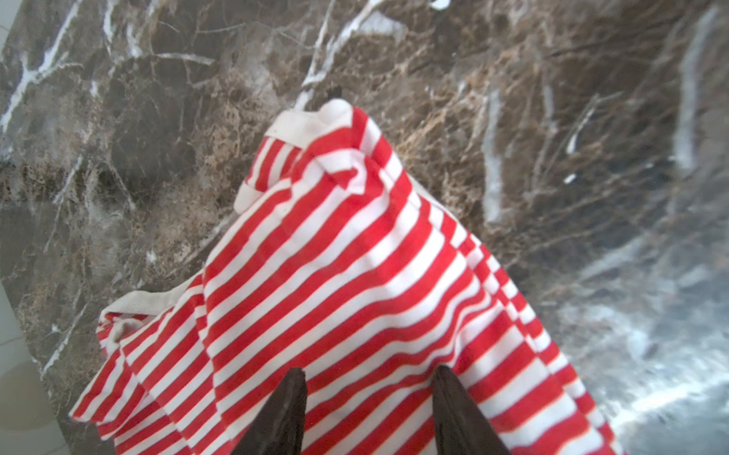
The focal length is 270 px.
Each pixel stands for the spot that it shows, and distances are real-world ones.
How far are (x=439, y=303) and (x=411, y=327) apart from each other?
0.01m

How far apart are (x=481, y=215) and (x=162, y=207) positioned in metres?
0.17

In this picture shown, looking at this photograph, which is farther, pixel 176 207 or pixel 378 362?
pixel 176 207

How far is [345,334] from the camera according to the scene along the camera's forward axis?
0.10 m

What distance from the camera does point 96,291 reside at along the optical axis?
184 millimetres

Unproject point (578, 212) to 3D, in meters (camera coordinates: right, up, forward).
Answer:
(0.069, 0.005, 0.087)

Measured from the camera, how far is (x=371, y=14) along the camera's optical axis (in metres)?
0.11

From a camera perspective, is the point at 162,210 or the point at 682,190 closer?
the point at 682,190

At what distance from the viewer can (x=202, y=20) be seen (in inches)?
5.43

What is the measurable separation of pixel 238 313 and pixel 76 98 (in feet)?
0.62

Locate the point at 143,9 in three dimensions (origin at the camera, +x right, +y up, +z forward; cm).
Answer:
(-12.1, 11.2, 15.2)

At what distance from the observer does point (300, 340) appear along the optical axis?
0.332ft

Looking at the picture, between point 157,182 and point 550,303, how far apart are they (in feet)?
0.65

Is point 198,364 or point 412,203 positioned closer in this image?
point 412,203

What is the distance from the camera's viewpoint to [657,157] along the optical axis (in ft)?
0.26

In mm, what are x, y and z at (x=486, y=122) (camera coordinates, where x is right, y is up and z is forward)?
(43, 34, 95)

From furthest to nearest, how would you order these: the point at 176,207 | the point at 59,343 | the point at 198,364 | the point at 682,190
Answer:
1. the point at 59,343
2. the point at 176,207
3. the point at 198,364
4. the point at 682,190

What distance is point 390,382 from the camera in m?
0.10

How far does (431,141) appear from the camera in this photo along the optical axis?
0.10 m

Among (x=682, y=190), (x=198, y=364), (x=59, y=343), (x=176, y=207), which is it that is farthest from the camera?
(x=59, y=343)

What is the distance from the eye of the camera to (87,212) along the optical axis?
0.598ft

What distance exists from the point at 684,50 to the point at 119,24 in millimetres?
254

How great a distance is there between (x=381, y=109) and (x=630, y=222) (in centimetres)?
9.0
